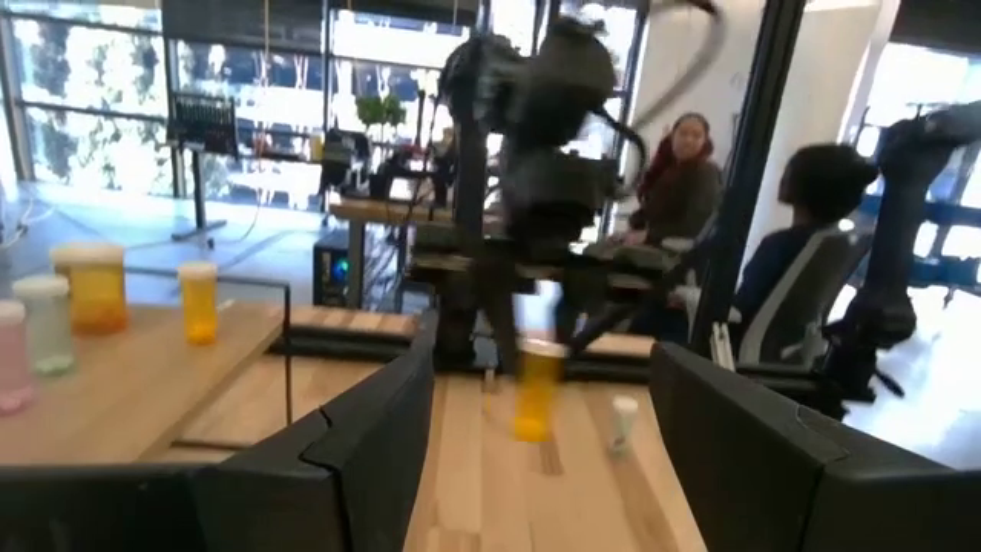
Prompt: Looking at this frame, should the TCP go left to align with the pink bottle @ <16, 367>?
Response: yes

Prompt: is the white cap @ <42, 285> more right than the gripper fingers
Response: no

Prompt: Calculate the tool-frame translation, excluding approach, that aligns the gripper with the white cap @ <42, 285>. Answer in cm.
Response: Move 30.4cm left and 5.6cm down.

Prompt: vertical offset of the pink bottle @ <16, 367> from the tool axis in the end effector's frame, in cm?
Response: Go 9.0cm down.

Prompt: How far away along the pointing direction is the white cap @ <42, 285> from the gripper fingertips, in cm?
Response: Approximately 19.9cm.

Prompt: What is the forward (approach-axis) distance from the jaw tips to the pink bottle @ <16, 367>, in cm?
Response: Looks like 15.5cm.

